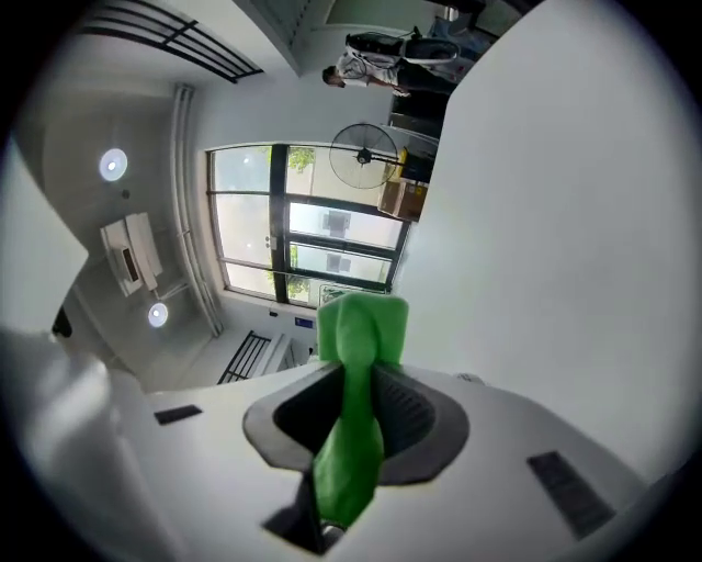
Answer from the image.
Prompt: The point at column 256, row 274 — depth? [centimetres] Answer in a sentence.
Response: The camera is separated from the point at column 256, row 274 by 364.8 cm.

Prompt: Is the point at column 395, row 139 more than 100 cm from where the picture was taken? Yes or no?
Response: Yes.

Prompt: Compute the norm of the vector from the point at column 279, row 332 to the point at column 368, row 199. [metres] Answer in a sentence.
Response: As the crow flies, the point at column 279, row 332 to the point at column 368, row 199 is 3.887 m.

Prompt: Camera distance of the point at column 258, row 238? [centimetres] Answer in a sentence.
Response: From the viewpoint of this photo, the point at column 258, row 238 is 321.4 cm away.

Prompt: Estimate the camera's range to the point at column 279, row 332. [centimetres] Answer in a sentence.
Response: Seen from the camera, the point at column 279, row 332 lies at a depth of 408.0 cm.

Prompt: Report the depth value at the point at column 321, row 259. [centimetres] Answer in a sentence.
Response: The z-distance from the camera to the point at column 321, row 259 is 348.3 cm.

